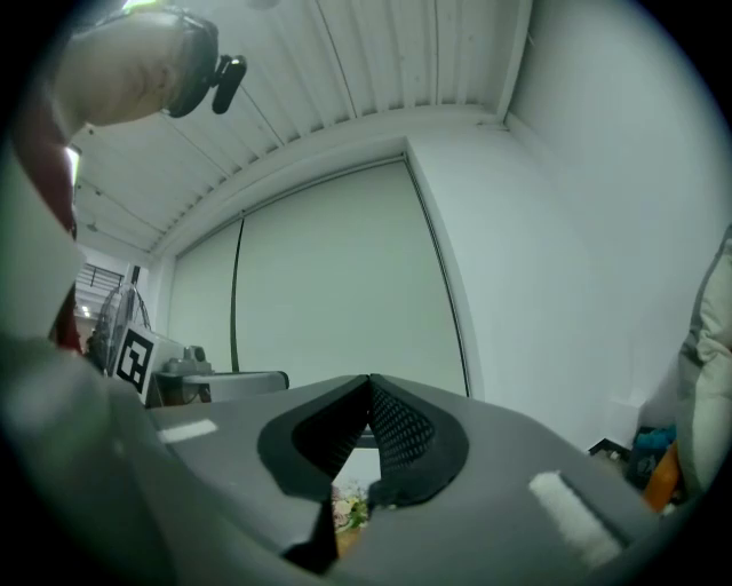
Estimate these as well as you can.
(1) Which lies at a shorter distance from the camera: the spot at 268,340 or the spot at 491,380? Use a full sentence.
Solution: Comparing how far the spot at 268,340 and the spot at 491,380 are from the camera, the nearer is the spot at 491,380.
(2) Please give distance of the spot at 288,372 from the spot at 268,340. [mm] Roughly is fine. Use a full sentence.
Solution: The spot at 288,372 and the spot at 268,340 are 293 millimeters apart.
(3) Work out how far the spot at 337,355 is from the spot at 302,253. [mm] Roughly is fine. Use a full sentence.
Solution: The segment joining the spot at 337,355 and the spot at 302,253 has a length of 792 millimeters.
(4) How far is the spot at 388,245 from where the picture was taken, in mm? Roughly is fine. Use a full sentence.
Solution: In camera coordinates, the spot at 388,245 has a depth of 1121 millimeters.
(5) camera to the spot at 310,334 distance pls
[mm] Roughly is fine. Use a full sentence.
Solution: The distance between the lens and the spot at 310,334 is 1095 millimeters.
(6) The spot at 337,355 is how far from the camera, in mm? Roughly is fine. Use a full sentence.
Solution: Relative to the camera, the spot at 337,355 sits at a depth of 1025 millimeters.
